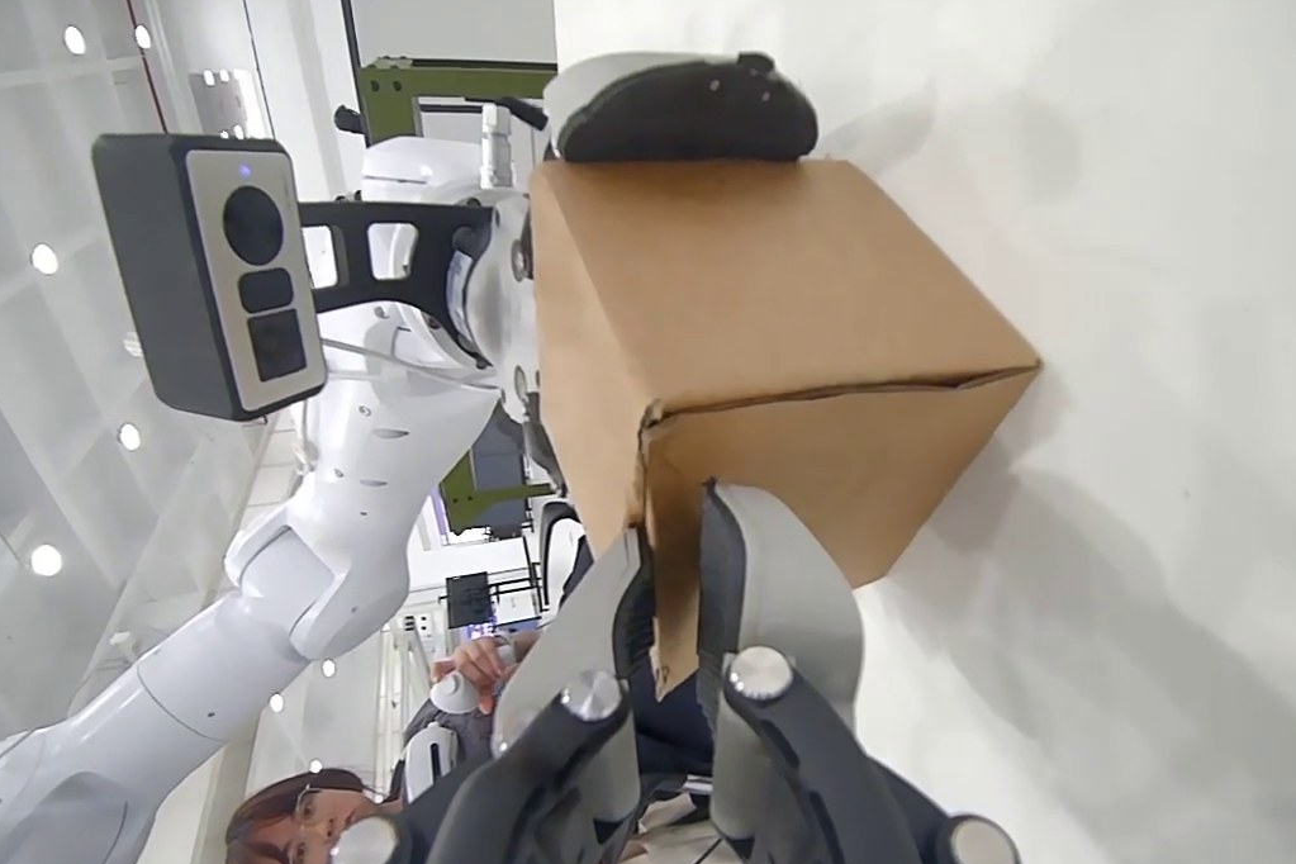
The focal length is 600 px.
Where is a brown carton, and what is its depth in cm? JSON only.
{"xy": [750, 324], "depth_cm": 10.7}
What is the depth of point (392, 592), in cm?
46.5
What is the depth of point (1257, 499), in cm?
8.1
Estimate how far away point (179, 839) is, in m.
3.482
